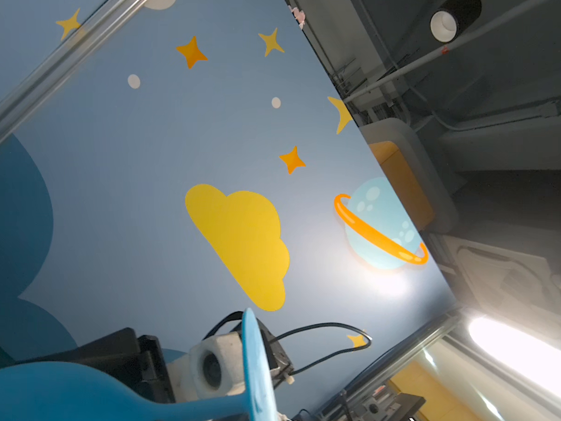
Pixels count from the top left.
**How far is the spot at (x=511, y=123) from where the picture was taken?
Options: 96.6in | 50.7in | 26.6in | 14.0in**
96.6in

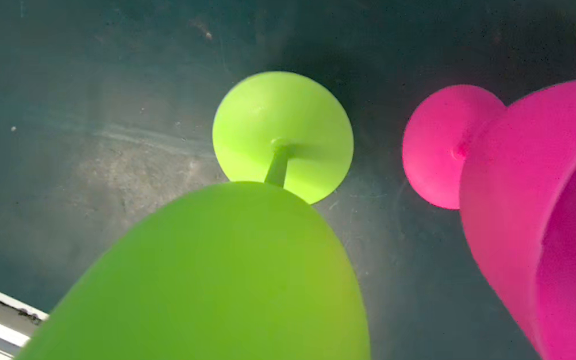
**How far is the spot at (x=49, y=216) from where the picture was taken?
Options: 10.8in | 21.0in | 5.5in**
10.8in

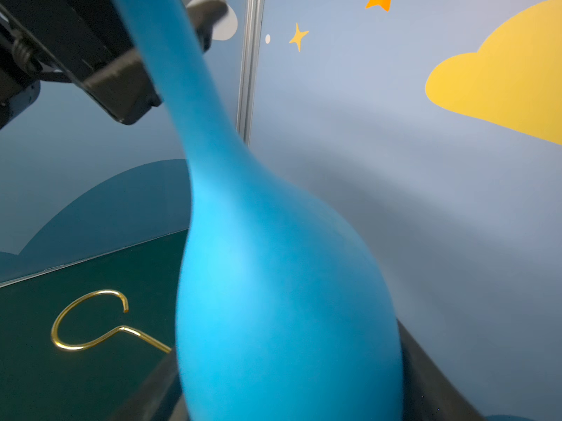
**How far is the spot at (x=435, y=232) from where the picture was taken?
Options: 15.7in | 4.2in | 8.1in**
15.7in

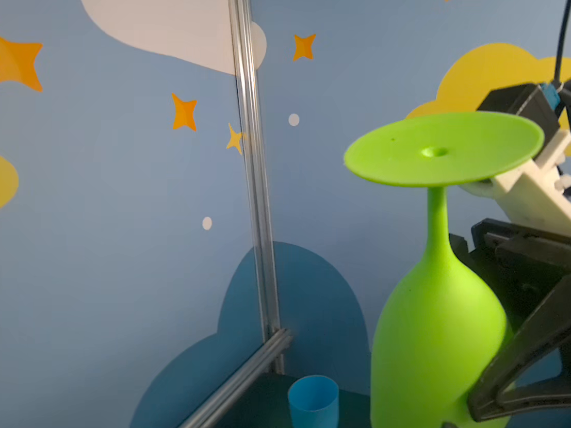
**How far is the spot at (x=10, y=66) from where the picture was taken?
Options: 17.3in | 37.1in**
17.3in

